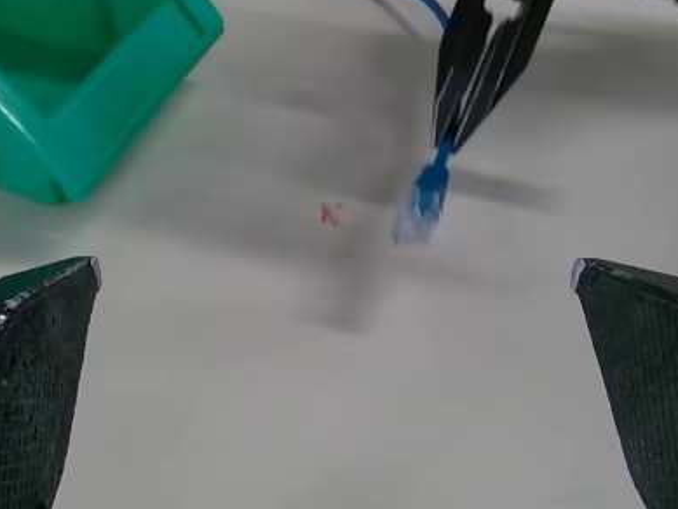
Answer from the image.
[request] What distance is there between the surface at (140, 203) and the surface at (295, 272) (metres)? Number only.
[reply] 0.067
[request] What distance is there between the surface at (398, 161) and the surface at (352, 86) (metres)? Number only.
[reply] 0.052
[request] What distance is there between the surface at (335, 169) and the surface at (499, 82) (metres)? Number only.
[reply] 0.069
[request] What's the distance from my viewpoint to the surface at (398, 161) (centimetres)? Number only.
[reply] 27.9
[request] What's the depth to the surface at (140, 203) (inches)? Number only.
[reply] 10.1
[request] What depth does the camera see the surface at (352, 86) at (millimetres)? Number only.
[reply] 310
